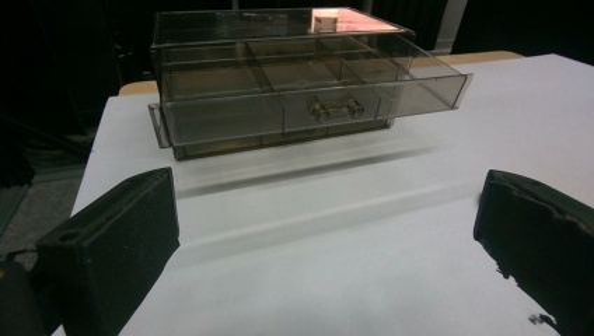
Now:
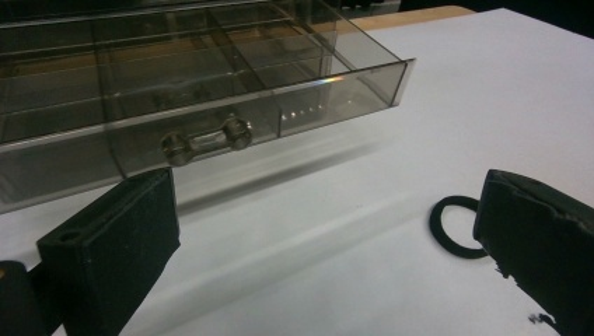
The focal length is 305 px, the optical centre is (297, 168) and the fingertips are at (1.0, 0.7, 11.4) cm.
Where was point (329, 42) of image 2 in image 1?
[404, 66]
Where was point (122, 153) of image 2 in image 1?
[287, 113]
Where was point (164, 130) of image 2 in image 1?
[312, 102]
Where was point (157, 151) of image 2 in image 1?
[305, 115]
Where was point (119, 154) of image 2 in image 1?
[285, 113]
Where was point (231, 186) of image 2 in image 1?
[324, 164]
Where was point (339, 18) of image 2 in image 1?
[414, 48]
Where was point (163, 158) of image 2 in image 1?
[312, 119]
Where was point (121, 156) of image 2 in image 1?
[285, 114]
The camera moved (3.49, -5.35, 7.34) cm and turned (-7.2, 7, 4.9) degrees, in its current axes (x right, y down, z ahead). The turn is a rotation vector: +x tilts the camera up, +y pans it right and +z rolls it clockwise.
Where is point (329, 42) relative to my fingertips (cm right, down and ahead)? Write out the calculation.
Match in image 1: (404, 66)
Lens distortion: small
With the camera's turn undone = (404, 66) rotated by (7.2, -7, -4.9) degrees = (357, 18)
Shift in x = 357 − 329 = 28 px
Pixels from centre = 357 − 297 = 60 px
Depth = (focal length × move right − pixels from centre × move ahead) ÷ shift = (305 × 3.49 − 60 × 7.34) ÷ 28 = (1064.45 − 440.4) ÷ 28 = 624.05 ÷ 28 = 22.3 cm
Right of the camera = (x − centre x) × depth ÷ focal length = (329 − 297) × 22.3 ÷ 305 = 2.3 cm
Down from the camera = (y − centre y) × depth ÷ focal length = (42 − 168) × 22.3 ÷ 305 = -9.2 cm
From the fingertips = (right, down, depth) − fingertips = (2.3, -9.2, 22.3) − (1.0, 0.7, 11.4) = (1.3, -9.9, 10.9) cm
Between the fingers? no
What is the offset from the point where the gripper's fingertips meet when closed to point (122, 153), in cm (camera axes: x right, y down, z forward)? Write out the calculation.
Match in image 1: (287, 113)
Lens distortion: small
With the camera's turn undone = (287, 113) rotated by (7.2, -7, -4.9) degrees = (242, 74)
Shift in x = 242 − 122 = 120 px
Pixels from centre = 242 − 297 = -55 px
Depth = (focal length × move right − pixels from centre × move ahead) ÷ shift = (305 × 3.49 − (-55) × 7.34) ÷ 120 = (1064.45 − (-403.7)) ÷ 120 = 1468.15 ÷ 120 = 12.2 cm
Right of the camera = (x − centre x) × depth ÷ focal length = (122 − 297) × 12.2 ÷ 305 = -7.0 cm
Down from the camera = (y − centre y) × depth ÷ focal length = (153 − 168) × 12.2 ÷ 305 = -0.6 cm
From the fingertips = (right, down, depth) − fingertips = (-7.0, -0.6, 12.2) − (1.0, 0.7, 11.4) = (-8.0, -1.3, 0.8) cm
Between the fingers? no
